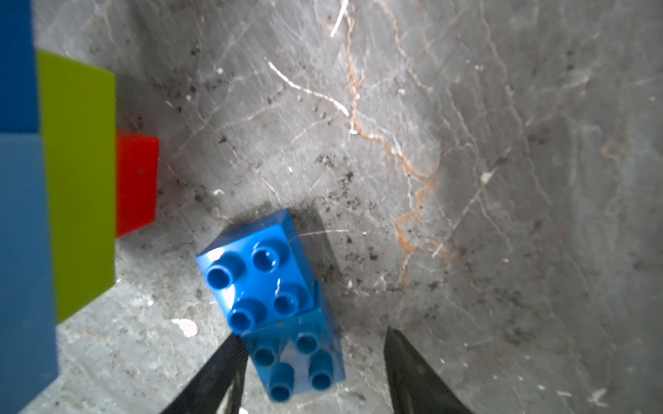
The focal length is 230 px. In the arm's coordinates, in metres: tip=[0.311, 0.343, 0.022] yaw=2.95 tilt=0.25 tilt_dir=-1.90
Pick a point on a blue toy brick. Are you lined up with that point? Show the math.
Blue toy brick: pixel (254, 265)
Spot straight below the gripper: (321, 339)
Gap right in the picture: about -0.023 m
Gap up in the picture: about 0.037 m
Picture right, in the arm's axes = (cos(yaw), sin(yaw)) = (cos(2.95), sin(2.95)) = (-0.982, 0.190)
Picture up, in the arm's axes = (-sin(yaw), cos(yaw)) = (-0.190, -0.982)
Move = gap right * picture right + gap up * picture up = -0.023 * (-0.982, 0.190) + 0.037 * (-0.190, -0.982) = (0.016, -0.041) m
Target = tip + move = (0.311, 0.343) + (0.016, -0.041) = (0.327, 0.302) m
Length of the move = sqrt(0.016^2 + (-0.041)^2) = 0.044 m
Lined up (within 0.02 m)? 0.044 >= 0.02, so no
